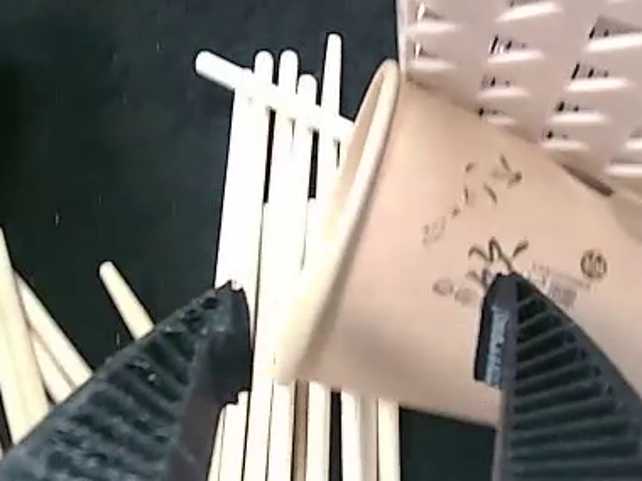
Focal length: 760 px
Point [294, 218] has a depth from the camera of 8.4 inches.
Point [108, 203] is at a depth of 8.6 inches.
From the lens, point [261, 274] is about 8.3 inches away.
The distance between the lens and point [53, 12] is 9.4 inches.
